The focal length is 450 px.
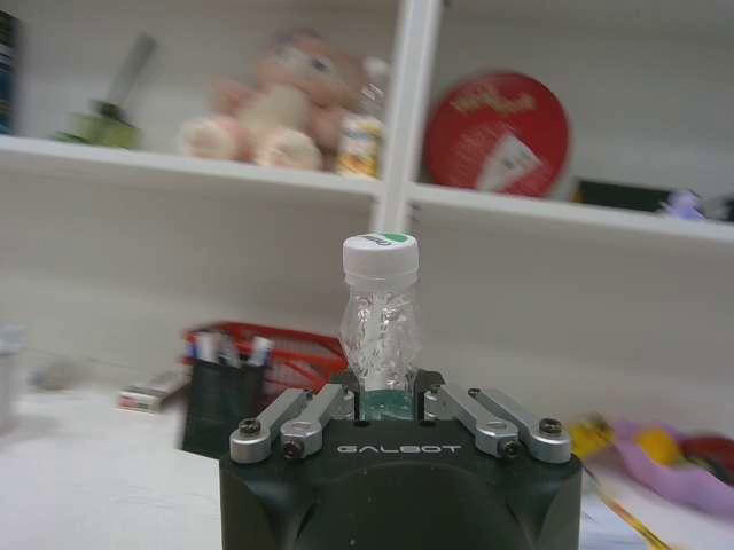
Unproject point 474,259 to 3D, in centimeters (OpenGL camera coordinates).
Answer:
(18.6, 3.2, -74.1)

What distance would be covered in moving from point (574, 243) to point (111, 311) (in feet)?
2.657

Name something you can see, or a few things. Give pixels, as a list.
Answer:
- small clear bottle [380,316]

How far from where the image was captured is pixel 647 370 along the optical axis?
28.08 inches

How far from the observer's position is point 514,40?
725 millimetres

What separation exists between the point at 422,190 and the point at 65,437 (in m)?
0.497

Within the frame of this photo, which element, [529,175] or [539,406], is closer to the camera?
[529,175]

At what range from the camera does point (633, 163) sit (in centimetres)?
71.2

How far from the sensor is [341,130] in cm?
65.3

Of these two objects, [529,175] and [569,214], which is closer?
[569,214]

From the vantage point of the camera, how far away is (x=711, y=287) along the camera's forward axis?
70.0cm

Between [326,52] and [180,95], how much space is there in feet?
0.949

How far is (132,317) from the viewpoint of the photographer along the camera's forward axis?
2.655 feet

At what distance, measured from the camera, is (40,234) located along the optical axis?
82.8 centimetres

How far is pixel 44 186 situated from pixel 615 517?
102.6 centimetres

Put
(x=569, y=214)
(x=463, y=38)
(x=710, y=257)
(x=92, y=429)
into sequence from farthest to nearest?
(x=463, y=38) > (x=710, y=257) > (x=92, y=429) > (x=569, y=214)

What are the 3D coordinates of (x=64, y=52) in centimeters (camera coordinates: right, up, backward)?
(-54.2, 41.5, -81.2)

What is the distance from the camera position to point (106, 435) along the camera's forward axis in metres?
0.528
